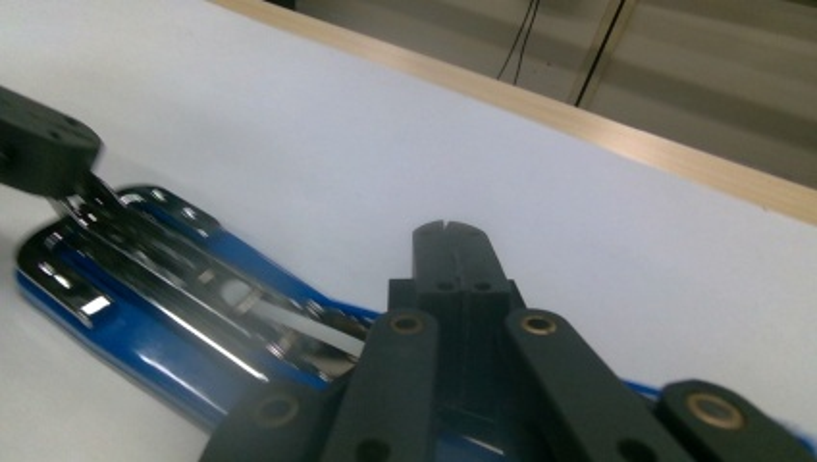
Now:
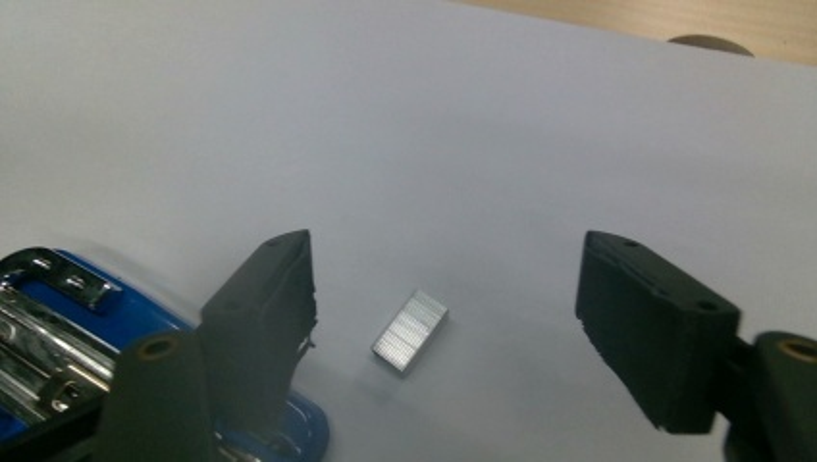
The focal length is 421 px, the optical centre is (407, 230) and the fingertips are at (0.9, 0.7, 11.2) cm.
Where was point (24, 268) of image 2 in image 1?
[143, 197]
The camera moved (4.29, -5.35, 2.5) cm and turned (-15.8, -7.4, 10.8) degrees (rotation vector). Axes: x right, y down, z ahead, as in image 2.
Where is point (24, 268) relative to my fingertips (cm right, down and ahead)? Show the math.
Same point in image 1: (143, 197)
Lens distortion: small
Corrected for the turn = (143, 197) rotated by (15.8, 7.4, -10.8) degrees = (192, 127)
Shift in x = 192 - 24 = 168 px
Pixels from centre = 192 - 407 = -215 px
Depth = (focal length × move right - pixels from centre × move ahead) / shift = (421 × 4.29 - (-215) × 2.5) / 168 = (1806.09 - (-537.5)) / 168 = 2343.59 / 168 = 13.9 cm
Right of the camera ≈ -12.8 cm
Down from the camera ≈ 1.3 cm
From the fingertips = (right, down, depth) - fingertips = (-12.8, 1.3, 13.9) - (0.9, 0.7, 11.2) = (-13.7, 0.6, 2.7) cm
Would closing now pinch that exact spot? no
